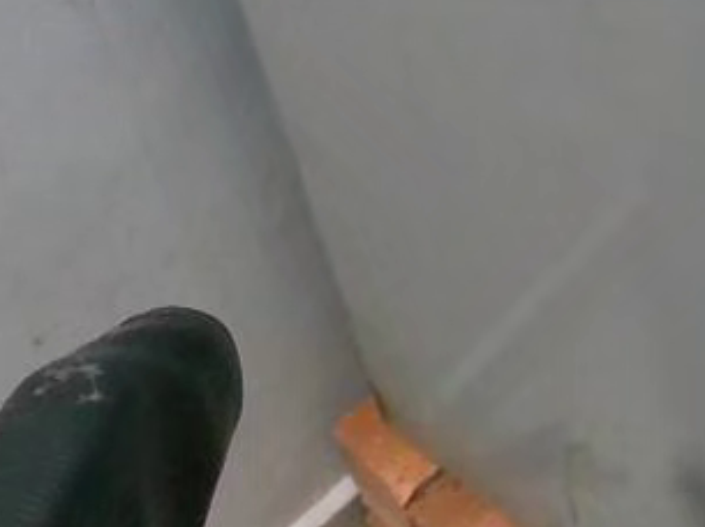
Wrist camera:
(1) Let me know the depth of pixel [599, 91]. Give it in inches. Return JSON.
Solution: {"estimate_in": 11.9}
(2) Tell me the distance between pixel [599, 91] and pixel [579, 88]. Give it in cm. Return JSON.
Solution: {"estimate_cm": 0.9}
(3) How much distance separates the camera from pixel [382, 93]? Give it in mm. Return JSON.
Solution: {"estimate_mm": 417}
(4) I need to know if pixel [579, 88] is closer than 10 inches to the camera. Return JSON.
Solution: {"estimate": false}
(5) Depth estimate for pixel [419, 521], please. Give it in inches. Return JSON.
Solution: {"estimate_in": 27.0}
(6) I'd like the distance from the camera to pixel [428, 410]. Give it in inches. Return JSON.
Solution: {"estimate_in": 24.6}
